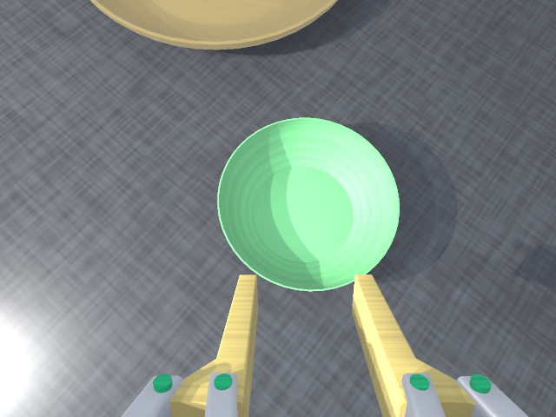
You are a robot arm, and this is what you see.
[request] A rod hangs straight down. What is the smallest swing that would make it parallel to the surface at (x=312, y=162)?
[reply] Approximately 51°
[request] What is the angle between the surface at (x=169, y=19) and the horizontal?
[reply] Approximately 19°
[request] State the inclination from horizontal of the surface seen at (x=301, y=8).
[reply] Approximately 23°
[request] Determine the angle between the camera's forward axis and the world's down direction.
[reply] Approximately 18°
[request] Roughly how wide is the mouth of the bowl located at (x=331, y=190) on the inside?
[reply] Approximately 12 centimeters
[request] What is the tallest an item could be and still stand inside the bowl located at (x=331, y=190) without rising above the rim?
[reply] Approximately 4 centimeters
